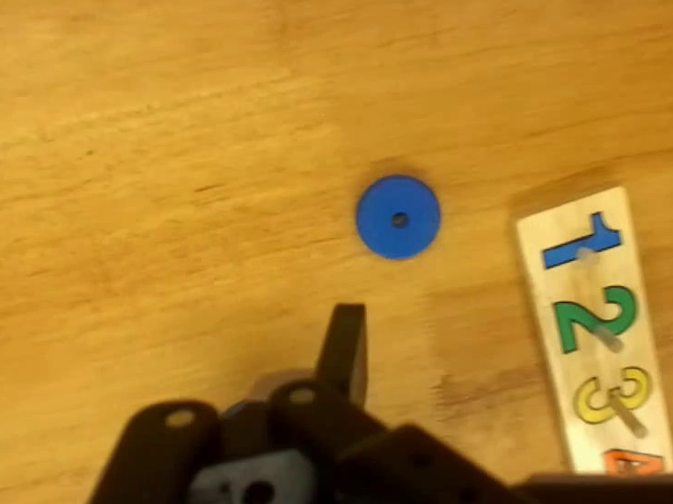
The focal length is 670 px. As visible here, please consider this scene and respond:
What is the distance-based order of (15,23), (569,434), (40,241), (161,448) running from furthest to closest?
(569,434), (40,241), (15,23), (161,448)

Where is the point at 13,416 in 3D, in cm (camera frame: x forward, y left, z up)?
(32.1, 14.1, -7.3)

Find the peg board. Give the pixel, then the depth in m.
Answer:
(598, 360), 0.315 m

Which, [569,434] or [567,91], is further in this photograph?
[569,434]

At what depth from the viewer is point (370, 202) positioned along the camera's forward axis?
295 millimetres

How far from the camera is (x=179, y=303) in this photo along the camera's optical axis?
0.309 meters

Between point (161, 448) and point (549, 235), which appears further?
point (549, 235)

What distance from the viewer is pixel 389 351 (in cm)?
31.9

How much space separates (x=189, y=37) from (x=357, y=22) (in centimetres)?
6.7

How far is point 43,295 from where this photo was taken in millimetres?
307

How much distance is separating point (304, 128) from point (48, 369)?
15.5cm

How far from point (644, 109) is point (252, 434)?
253mm

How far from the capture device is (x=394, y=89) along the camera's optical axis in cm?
28.6

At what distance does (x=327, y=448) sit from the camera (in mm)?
100

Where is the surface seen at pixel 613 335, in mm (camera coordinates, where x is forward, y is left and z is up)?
(311, -134, -41)

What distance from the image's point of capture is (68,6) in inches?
10.86

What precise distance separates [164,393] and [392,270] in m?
0.118

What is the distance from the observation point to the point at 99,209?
297 mm
